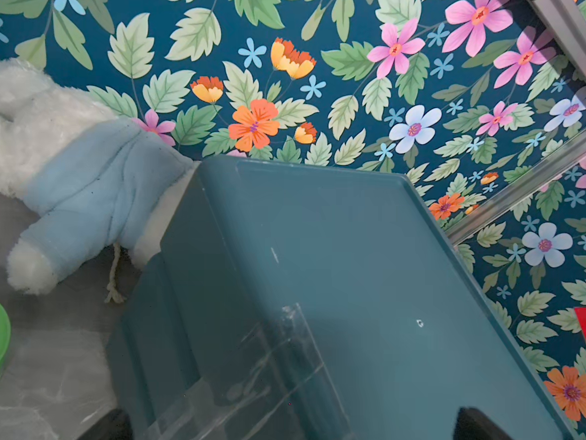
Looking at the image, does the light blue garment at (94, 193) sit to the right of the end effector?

Nope

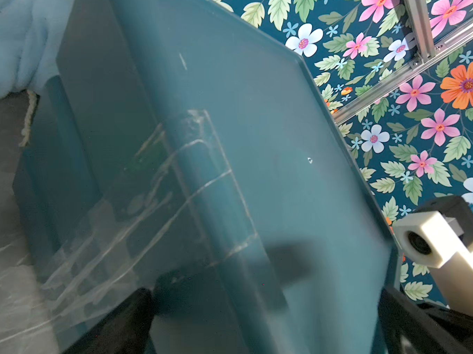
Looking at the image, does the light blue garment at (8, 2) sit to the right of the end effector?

Nope

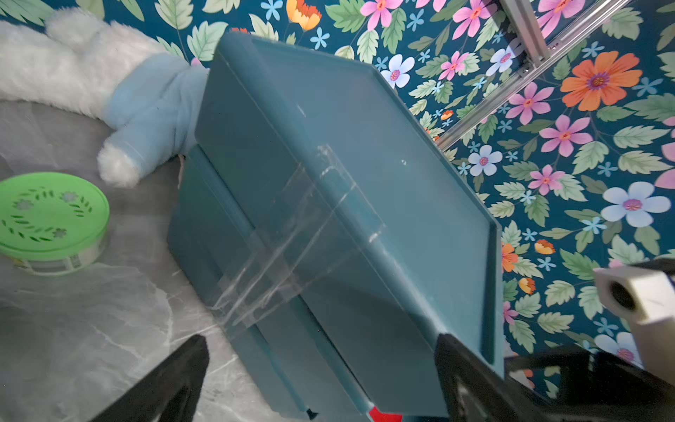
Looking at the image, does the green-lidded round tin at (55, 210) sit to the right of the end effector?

Nope

